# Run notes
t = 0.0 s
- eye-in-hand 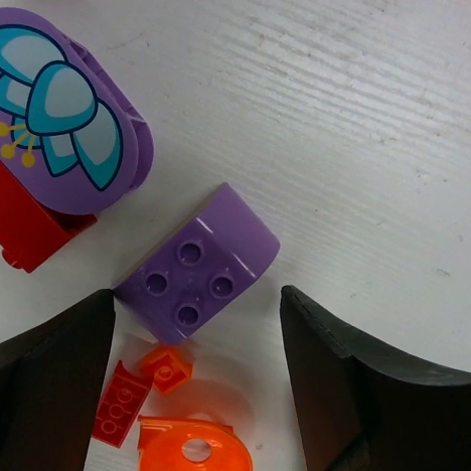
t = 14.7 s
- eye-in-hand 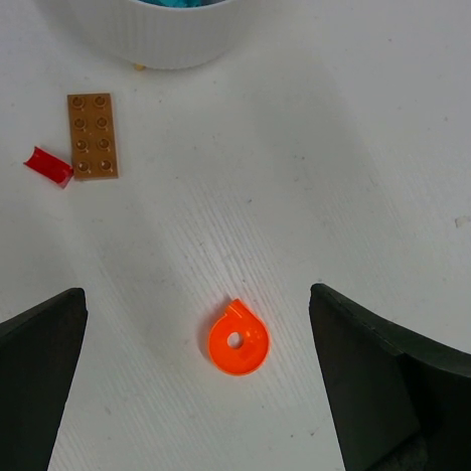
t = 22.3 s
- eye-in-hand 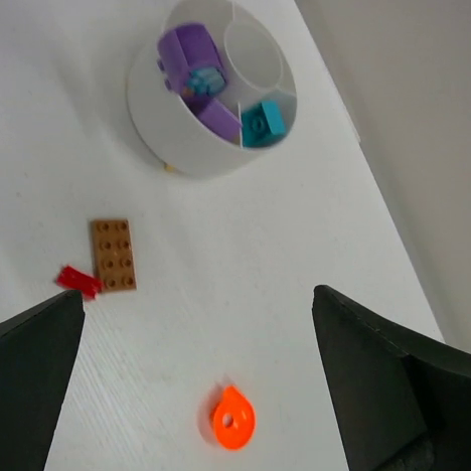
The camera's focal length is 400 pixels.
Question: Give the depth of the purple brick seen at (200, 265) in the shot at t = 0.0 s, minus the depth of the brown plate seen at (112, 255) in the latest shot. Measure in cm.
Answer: -20.2 cm

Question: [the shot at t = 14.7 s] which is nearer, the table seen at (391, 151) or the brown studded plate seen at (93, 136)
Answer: The brown studded plate

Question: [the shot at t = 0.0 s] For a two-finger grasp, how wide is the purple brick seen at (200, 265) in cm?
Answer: Roughly 3.2 cm

